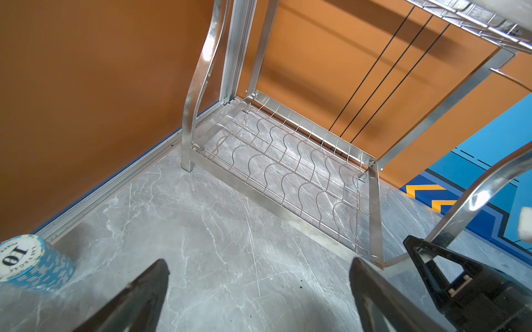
**Question:** With the blue-and-white patterned cylinder @ <39, 259> as the reference, is the steel dish rack @ <278, 157> down or up on screen?
**Answer:** Up

**Question:** Which sideways direction should the gripper take to stay clear of the blue-and-white patterned cylinder @ <39, 259>?
**Answer:** Right

**Question:** in this photo, which way does the blue-and-white patterned cylinder @ <39, 259> have to slide to end up at the steel dish rack @ <278, 157>: right or left?
**Answer:** Right

**Question:** depth check: moving the steel dish rack @ <278, 157> to the blue-and-white patterned cylinder @ <39, 259>, does it go closer to the camera or farther from it?
**Answer:** Closer

